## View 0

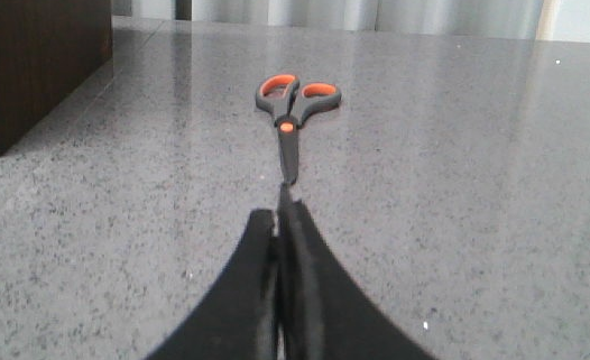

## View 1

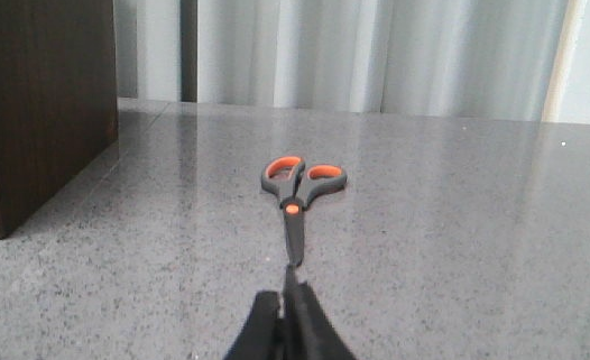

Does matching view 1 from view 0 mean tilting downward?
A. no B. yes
A. no
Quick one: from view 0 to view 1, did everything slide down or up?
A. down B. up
A. down
